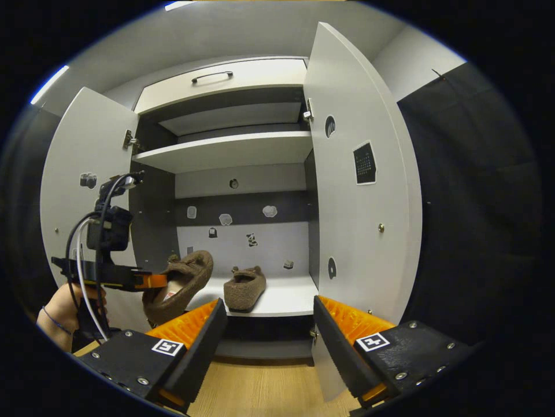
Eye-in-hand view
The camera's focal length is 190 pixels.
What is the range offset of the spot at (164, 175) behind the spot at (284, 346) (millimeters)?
151 mm

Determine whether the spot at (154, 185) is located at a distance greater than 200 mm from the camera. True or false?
True

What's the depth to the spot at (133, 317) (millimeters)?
288 mm

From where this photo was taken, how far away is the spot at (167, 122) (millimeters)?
511 mm

